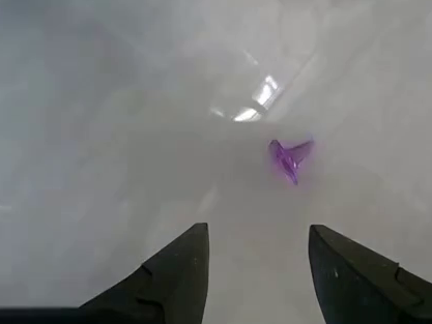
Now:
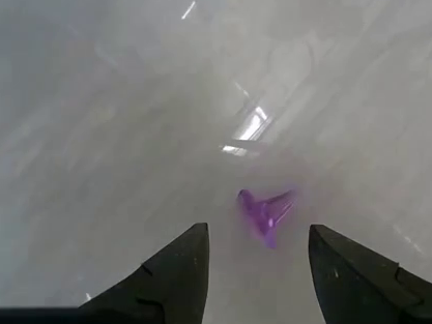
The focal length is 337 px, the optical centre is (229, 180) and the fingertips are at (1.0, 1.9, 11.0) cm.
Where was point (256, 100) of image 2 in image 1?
[266, 68]
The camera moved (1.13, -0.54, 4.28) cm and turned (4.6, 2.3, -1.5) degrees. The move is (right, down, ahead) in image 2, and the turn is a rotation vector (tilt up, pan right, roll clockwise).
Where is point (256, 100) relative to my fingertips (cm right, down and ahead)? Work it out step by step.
Match in image 1: (266, 68)
Lens distortion: small
With the camera's turn undone = (266, 68) rotated by (-4.6, -2.3, 1.5) degrees = (254, 98)
Shift in x = 254 − 256 = -2 px, too small to triangulate
Depth by eye ≈ 12.0 cm
Right of the camera = (x − centre x) × depth ÷ focal length = (256 − 229) × 12.0 ÷ 337 = 1.0 cm
Down from the camera = (y − centre y) × depth ÷ focal length = (100 − 180) × 12.0 ÷ 337 = -2.8 cm
From the fingertips = (right, down, depth) − fingertips = (1.0, -2.8, 12.0) − (1.0, 1.9, 11.0) = (0.0, -4.7, 1.0) cm
If I closed now, would that point be between the fingertips? no
